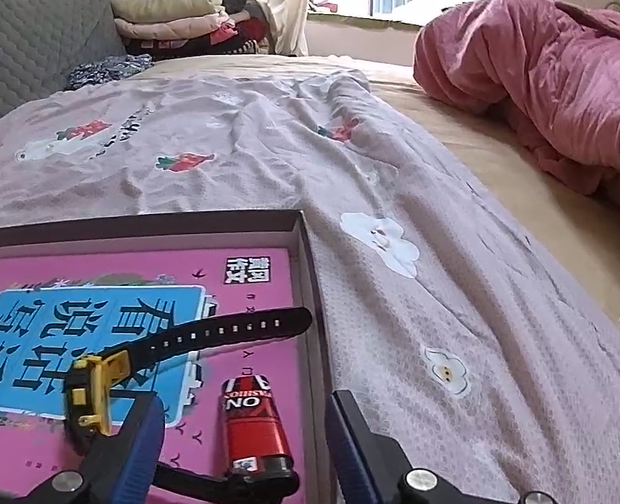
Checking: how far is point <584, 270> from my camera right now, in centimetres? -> about 35.1 cm
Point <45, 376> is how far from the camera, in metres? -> about 0.188 m
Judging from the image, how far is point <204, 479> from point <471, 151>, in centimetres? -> about 64.0 cm
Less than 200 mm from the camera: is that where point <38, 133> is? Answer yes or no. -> no
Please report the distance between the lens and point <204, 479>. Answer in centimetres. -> about 12.9 cm
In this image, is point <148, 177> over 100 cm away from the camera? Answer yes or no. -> no
